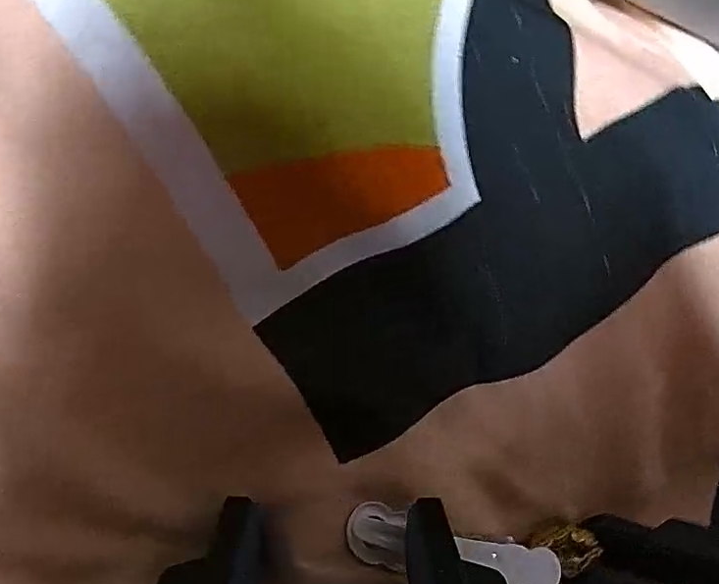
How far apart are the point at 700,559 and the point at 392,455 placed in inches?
3.41

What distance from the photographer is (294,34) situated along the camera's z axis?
123 millimetres

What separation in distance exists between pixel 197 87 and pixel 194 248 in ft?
0.111

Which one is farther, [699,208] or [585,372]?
[699,208]

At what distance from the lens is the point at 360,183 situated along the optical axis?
0.129 meters

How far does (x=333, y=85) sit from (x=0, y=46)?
0.232 feet

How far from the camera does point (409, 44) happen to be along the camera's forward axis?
135 mm

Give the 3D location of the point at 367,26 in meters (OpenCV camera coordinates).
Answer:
(0.002, -0.062, 0.131)

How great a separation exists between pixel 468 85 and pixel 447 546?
105 mm

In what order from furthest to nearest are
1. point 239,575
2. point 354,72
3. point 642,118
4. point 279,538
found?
point 642,118 → point 354,72 → point 279,538 → point 239,575

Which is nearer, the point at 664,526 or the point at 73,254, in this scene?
the point at 73,254

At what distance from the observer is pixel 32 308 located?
0.095m

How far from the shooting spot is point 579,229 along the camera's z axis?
0.149 meters

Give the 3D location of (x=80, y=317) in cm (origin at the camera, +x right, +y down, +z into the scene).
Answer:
(-5.0, 0.4, 10.0)

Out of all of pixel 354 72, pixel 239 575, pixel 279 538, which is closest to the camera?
pixel 239 575

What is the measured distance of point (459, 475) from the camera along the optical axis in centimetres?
12.9

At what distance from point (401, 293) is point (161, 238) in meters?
0.052

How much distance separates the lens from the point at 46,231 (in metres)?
0.099

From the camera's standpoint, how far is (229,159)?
4.68 inches

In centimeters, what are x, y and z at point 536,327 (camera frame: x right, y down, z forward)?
(4.3, 0.8, 14.1)

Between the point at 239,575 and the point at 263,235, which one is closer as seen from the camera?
the point at 239,575

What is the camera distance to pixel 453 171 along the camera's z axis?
0.137 metres

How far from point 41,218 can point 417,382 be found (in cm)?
8.3
